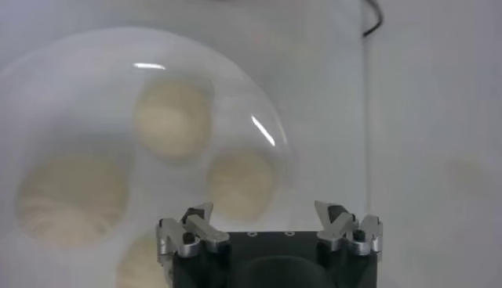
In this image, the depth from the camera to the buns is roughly 31 cm.
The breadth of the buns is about 8 cm.
